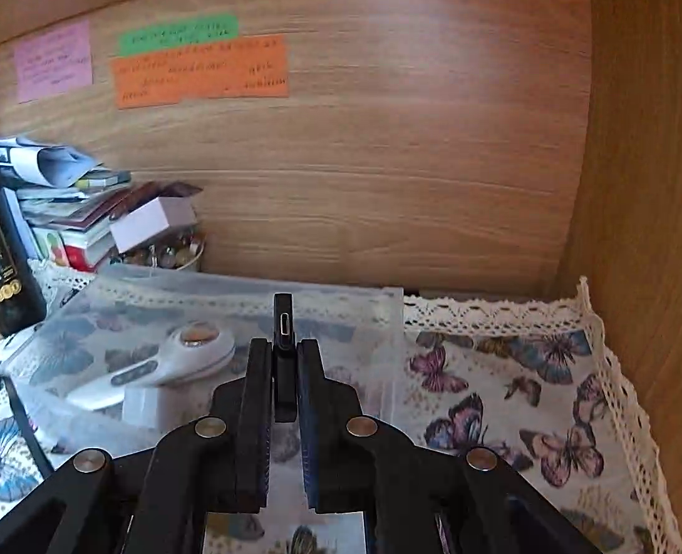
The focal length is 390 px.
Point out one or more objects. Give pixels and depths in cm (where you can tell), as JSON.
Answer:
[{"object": "small black USB-type adapter", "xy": [283, 345]}, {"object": "clear plastic box", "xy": [377, 320]}, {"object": "white block", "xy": [151, 404], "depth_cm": 21.8}]

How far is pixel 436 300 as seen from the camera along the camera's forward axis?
0.36m

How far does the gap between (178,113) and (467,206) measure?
0.33 meters

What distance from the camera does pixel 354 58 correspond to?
0.33m

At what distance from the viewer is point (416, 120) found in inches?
13.83

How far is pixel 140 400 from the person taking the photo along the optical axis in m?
0.22

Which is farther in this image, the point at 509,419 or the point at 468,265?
the point at 468,265

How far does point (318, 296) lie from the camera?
372mm

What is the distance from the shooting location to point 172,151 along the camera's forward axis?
388 millimetres

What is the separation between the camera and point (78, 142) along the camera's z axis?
0.39m

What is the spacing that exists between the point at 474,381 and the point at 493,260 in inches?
6.60

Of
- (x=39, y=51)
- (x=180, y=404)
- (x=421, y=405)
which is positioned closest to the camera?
(x=180, y=404)

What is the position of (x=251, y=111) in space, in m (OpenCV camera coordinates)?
(-0.087, -0.169, 0.360)

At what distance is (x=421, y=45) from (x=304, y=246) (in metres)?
0.25

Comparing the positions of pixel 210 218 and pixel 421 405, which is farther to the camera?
pixel 210 218

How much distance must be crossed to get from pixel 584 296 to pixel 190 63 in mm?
451

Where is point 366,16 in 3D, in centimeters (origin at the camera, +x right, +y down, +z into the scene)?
(3.2, -23.9, 30.1)

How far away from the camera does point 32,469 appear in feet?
0.61
